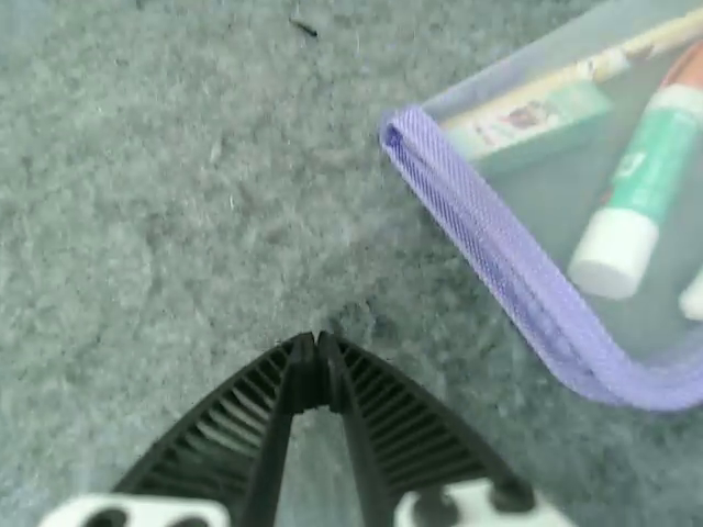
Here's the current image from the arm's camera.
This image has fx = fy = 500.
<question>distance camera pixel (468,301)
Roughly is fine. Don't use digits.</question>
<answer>One hundred sixty millimetres.</answer>
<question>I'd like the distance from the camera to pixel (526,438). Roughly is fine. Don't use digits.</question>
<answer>One hundred fifty-two millimetres.</answer>
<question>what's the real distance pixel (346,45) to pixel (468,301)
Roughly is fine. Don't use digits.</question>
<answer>Ninety-nine millimetres.</answer>
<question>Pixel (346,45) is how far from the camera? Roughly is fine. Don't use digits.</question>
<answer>One hundred seventy-eight millimetres.</answer>
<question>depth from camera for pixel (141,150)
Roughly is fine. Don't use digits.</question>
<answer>One hundred sixty-eight millimetres.</answer>
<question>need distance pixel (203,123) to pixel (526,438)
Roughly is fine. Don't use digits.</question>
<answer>One hundred forty-five millimetres.</answer>
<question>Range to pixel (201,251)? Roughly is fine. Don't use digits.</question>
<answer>One hundred sixty millimetres.</answer>
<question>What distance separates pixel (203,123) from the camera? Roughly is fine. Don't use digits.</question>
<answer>One hundred seventy millimetres.</answer>
